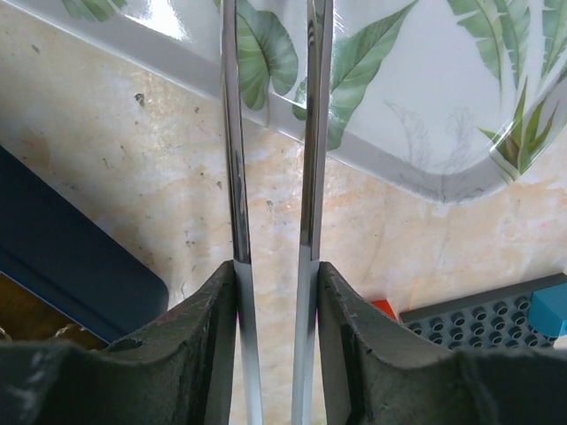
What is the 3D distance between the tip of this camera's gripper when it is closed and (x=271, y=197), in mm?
71

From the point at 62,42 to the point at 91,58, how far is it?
12 mm

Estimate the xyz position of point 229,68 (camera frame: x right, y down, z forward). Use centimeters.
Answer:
(-1.8, -4.7, 12.5)

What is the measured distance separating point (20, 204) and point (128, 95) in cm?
6.8

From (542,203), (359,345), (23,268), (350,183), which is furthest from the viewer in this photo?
(542,203)

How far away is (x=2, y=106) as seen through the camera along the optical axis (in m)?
0.171

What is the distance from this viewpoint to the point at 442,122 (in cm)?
19.9

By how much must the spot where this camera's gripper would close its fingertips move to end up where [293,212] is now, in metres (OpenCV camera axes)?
(0.007, -0.022, 0.071)

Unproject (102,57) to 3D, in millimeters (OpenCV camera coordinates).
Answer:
(-78, -67, 166)

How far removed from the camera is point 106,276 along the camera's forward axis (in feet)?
0.630

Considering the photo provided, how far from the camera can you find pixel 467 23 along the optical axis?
0.568 ft

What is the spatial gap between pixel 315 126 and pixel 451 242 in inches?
6.24

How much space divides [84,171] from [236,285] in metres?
0.113

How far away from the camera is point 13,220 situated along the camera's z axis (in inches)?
6.35

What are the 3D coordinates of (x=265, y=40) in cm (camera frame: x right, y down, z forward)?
(-0.8, -7.5, 16.6)

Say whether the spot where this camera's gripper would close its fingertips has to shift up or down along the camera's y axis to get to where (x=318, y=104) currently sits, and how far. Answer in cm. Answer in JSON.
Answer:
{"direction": "up", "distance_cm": 5.9}

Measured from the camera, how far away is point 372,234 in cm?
23.6

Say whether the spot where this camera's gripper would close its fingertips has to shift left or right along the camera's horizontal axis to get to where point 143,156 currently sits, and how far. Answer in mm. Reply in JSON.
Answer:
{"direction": "left", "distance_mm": 68}

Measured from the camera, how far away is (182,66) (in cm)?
16.1

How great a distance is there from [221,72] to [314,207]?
7.5 cm

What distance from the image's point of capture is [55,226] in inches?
7.11

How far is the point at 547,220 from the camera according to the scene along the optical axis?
0.820 feet

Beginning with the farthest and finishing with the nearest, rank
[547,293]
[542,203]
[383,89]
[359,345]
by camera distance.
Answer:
[547,293]
[542,203]
[383,89]
[359,345]

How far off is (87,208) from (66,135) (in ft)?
0.131

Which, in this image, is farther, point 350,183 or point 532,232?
point 532,232

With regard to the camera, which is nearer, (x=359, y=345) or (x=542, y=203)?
(x=359, y=345)

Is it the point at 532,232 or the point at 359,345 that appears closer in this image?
the point at 359,345
